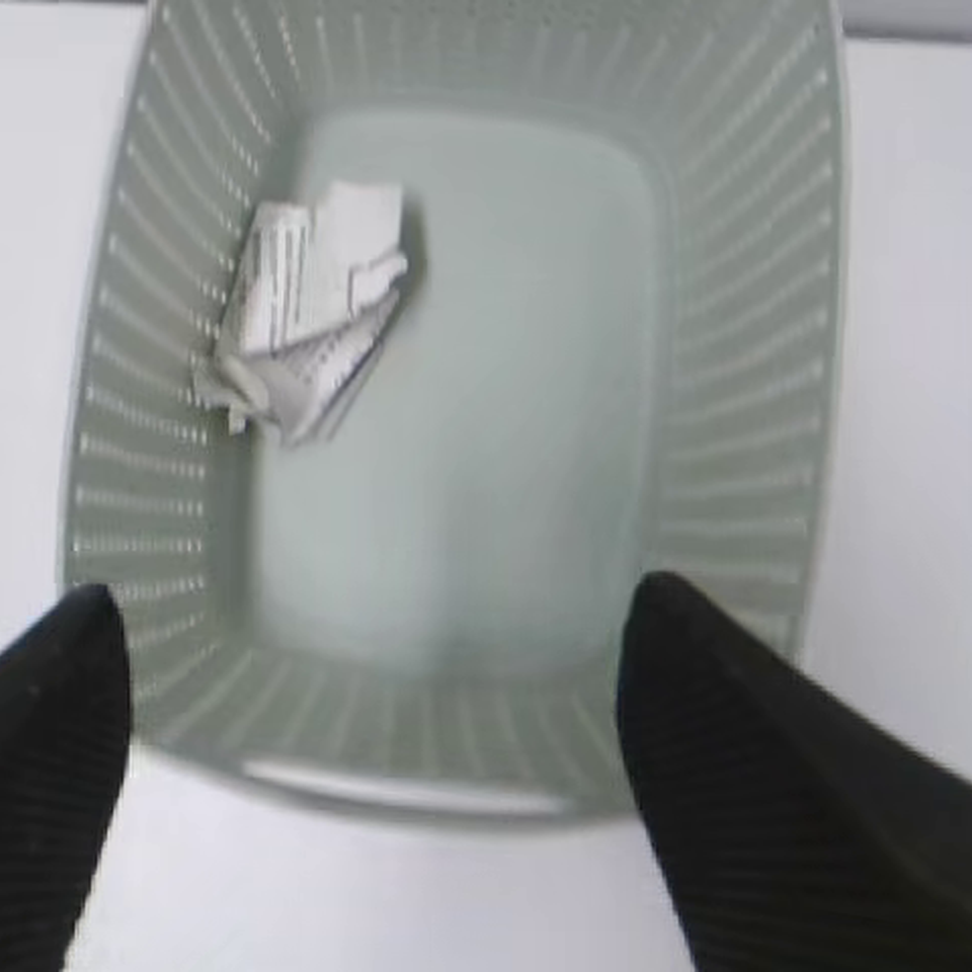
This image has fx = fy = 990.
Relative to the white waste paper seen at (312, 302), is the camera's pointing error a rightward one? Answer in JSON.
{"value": "yes"}
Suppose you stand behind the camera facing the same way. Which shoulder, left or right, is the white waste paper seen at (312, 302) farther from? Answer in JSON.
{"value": "right"}
